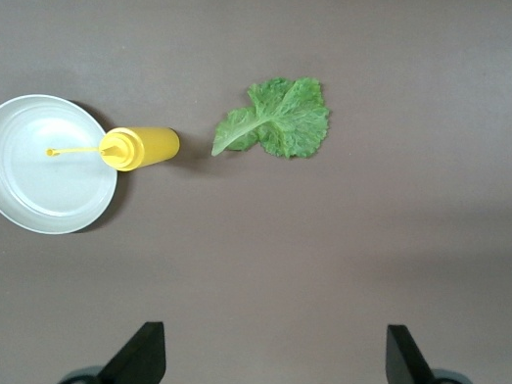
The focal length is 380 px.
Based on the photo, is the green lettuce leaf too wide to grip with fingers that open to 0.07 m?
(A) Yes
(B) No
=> (A)
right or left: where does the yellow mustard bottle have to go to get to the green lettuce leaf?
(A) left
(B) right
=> (B)
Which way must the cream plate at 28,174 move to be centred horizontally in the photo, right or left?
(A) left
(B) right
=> (B)
